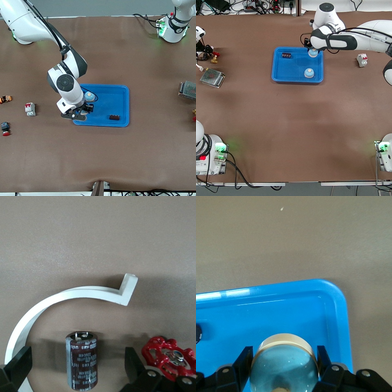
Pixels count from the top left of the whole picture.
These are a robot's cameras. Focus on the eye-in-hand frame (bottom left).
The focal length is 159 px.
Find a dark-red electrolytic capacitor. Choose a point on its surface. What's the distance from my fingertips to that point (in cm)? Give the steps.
Where the fingertips would meet: at (78, 355), depth ≈ 16.4 cm
Dark-red electrolytic capacitor: at (81, 359), depth ≈ 13.8 cm
Forward = object depth - fingertip depth = 13.8 - 16.4 = -2.6 cm
Right of the fingertips ≈ 0.5 cm
Down from the fingertips ≈ -0.7 cm
Total distance = sqrt(forward^2 + right^2 + down^2) = sqrt((-2.6)^2 + 0.5^2 + (-0.7)^2) = 2.7 cm
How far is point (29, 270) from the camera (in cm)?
16.2
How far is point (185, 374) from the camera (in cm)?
11.6
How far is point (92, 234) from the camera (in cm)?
15.3
